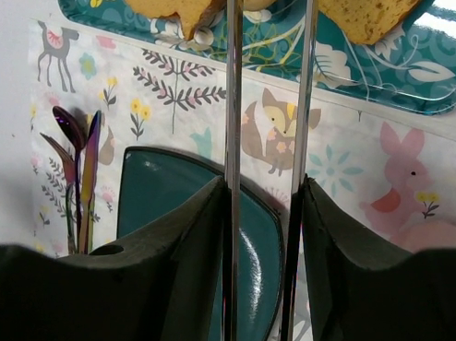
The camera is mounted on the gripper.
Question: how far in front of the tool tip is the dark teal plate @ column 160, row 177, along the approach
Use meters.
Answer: 0.097 m

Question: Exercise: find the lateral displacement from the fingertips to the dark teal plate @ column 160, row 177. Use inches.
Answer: left: 3.9 in

